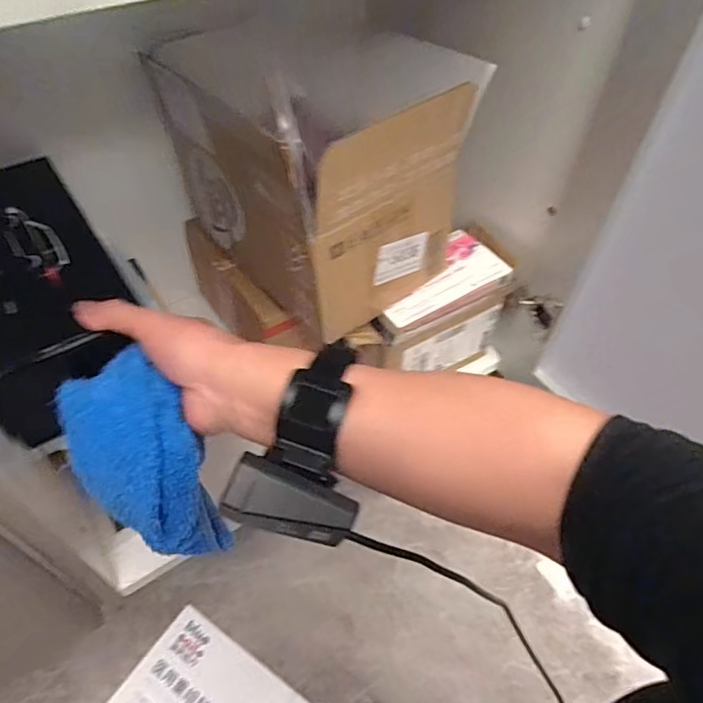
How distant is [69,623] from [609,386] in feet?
1.68

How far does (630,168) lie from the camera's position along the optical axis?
1.268 feet

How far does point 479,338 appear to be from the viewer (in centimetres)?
57.6

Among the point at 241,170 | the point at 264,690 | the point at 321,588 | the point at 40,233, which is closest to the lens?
the point at 264,690

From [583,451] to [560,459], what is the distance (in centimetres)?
1.1

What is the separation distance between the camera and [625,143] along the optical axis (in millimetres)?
383

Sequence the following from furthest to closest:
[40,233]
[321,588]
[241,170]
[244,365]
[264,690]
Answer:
[321,588] > [241,170] > [40,233] > [264,690] > [244,365]

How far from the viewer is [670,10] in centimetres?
32.3

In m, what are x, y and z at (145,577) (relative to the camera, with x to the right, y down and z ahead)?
(-0.186, 0.204, 0.473)

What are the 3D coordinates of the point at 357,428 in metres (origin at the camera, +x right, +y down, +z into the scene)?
(0.003, 0.040, 0.278)

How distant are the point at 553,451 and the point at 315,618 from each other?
1.475 ft

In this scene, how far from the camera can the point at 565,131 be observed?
0.42m

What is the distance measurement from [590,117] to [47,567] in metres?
0.52

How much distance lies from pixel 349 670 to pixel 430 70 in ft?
1.92

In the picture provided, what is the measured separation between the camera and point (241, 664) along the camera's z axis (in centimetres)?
34.7

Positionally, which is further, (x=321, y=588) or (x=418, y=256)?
(x=321, y=588)

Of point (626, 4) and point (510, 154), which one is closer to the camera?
point (626, 4)

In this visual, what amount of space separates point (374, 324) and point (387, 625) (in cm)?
34.5

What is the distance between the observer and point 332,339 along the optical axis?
458 millimetres

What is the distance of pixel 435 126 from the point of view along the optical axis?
38.1 cm

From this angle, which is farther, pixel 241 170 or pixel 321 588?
pixel 321 588

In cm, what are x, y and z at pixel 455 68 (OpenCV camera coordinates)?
(8.1, -22.1, 40.9)

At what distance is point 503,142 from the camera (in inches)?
18.90
